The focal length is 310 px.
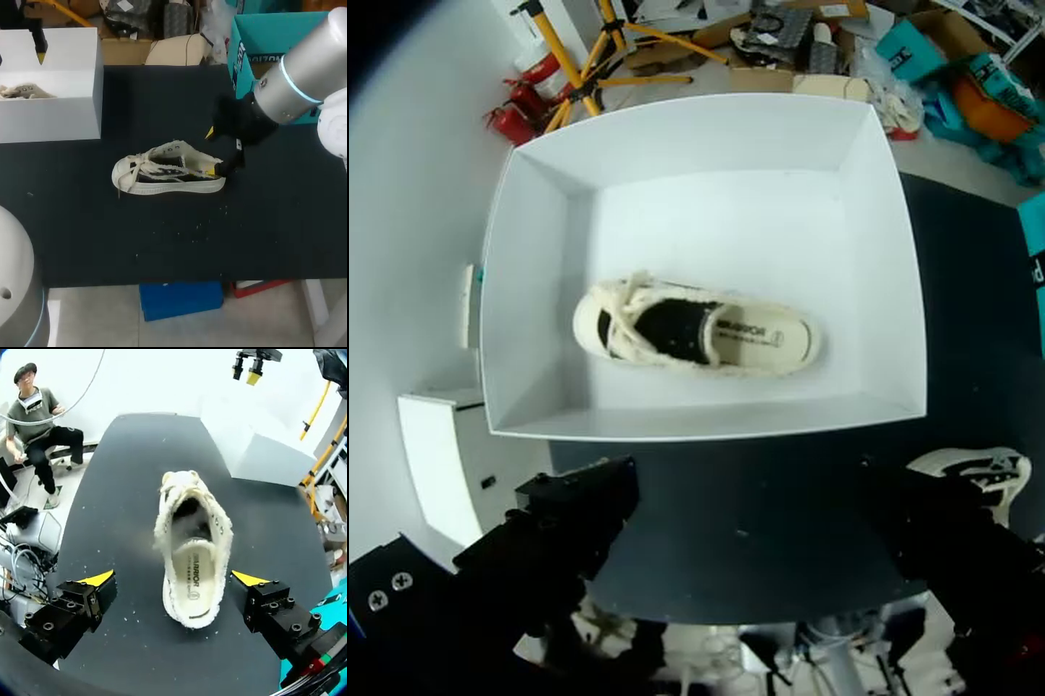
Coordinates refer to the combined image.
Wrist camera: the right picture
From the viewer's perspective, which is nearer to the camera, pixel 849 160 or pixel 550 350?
pixel 849 160

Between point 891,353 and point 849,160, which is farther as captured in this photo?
point 849,160

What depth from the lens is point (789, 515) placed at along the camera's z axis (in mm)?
327

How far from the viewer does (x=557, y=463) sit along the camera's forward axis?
0.375 m

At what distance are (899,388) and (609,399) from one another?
31.6 cm

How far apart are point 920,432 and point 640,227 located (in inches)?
17.49

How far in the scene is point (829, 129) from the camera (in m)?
0.238

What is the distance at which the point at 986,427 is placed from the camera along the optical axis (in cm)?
28.3

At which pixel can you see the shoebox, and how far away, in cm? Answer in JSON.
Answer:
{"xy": [707, 189], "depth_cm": 35.0}

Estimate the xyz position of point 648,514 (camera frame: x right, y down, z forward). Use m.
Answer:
(-0.071, 0.212, 0.353)

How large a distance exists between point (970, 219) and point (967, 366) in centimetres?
23.1

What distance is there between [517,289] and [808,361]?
0.320 meters

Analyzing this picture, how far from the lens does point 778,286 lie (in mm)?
334

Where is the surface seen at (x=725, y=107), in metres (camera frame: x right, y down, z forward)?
(0.014, -0.228, 0.224)

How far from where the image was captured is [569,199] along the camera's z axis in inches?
14.71

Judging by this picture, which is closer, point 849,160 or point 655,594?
point 849,160

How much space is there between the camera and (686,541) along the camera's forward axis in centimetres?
34.6

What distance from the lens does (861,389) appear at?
314 millimetres
